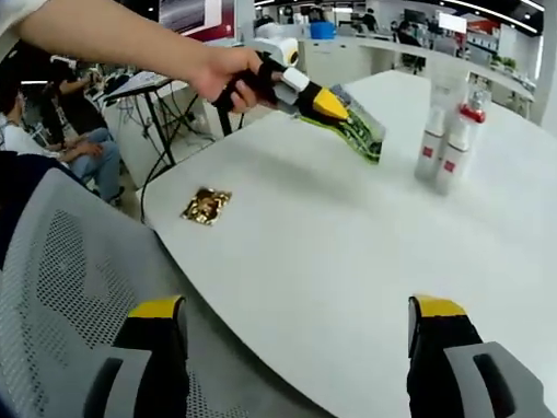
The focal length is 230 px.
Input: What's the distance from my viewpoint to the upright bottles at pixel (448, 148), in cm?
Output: 23.6cm
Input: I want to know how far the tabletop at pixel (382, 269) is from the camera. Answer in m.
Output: 0.223m
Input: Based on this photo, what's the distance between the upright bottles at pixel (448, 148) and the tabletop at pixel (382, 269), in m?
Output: 0.182m
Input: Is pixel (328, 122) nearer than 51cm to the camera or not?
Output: yes
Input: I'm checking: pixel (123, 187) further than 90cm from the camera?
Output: yes
